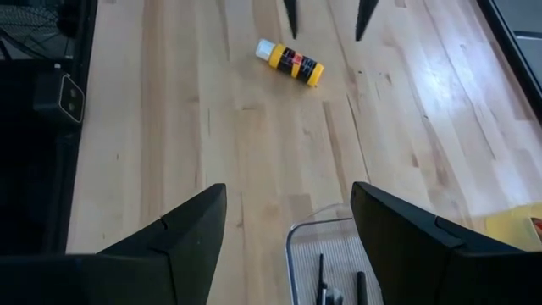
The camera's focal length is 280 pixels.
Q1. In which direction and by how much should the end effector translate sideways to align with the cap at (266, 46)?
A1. 1.7 cm to the left.

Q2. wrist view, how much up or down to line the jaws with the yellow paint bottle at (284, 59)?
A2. 3.8 cm up.

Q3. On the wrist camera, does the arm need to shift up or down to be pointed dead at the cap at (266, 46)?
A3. Up.

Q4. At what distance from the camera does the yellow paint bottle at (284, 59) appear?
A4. Roughly 39.4 cm.

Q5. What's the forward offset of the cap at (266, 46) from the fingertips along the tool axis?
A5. Roughly 33.0 cm.

